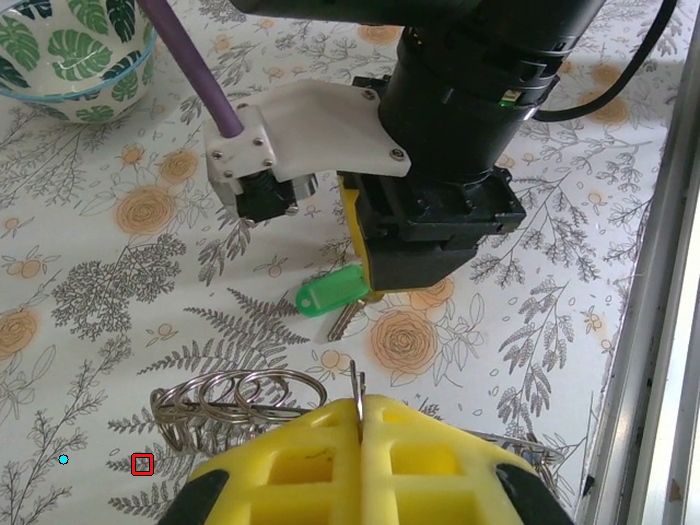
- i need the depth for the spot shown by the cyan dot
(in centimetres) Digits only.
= 21.8
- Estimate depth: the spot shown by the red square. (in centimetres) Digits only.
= 21.7
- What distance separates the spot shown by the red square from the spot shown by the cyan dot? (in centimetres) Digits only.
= 4.1
